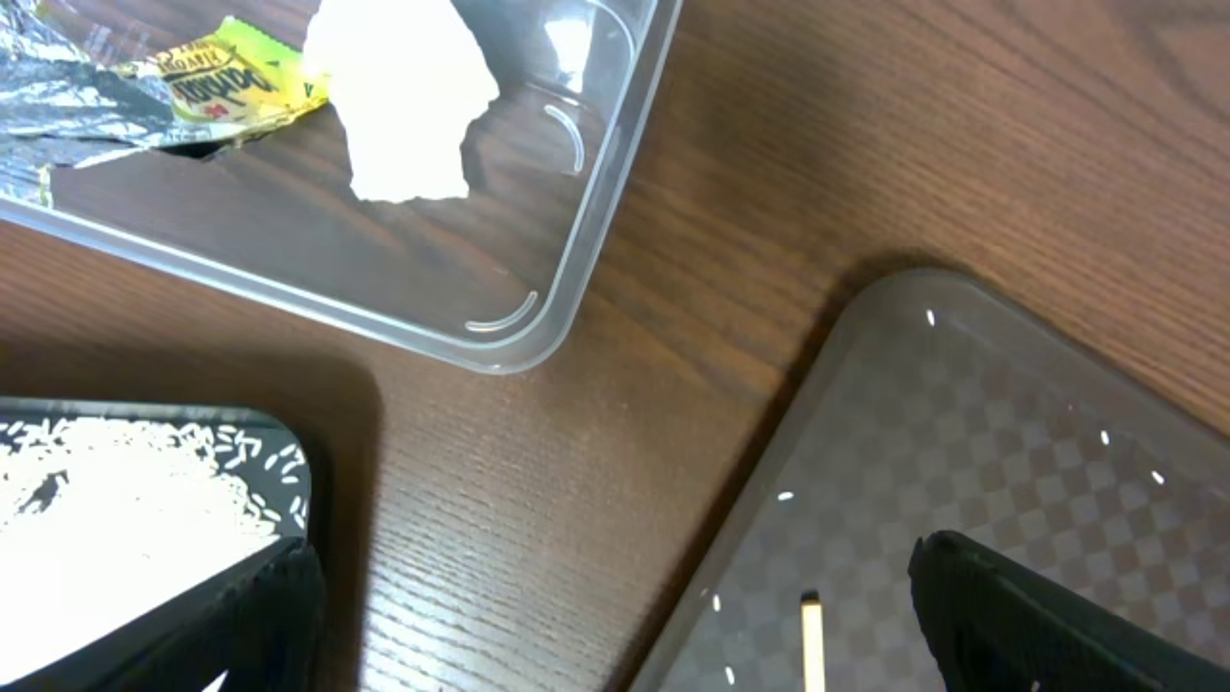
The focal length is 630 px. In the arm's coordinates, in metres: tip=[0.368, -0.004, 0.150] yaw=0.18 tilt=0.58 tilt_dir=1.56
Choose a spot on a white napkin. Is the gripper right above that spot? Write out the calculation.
White napkin: pixel (394, 50)
Where the gripper would land: (566, 474)
Error right in the picture ≈ -0.066 m
Error up in the picture ≈ 0.151 m
Picture right, in the arm's axes = (cos(yaw), sin(yaw)) = (cos(0.18), sin(0.18)) = (0.984, 0.179)
Picture up, in the arm's axes = (-sin(yaw), cos(yaw)) = (-0.179, 0.984)
Move = error right * picture right + error up * picture up = -0.066 * (0.984, 0.179) + 0.151 * (-0.179, 0.984) = (-0.092, 0.137) m
New position = tip + move = (0.368, -0.004) + (-0.092, 0.137) = (0.276, 0.133) m
Length of the move = sqrt((-0.092)^2 + 0.137^2) = 0.165 m
Lined up (within 0.02 m)? 0.165 >= 0.02, so no
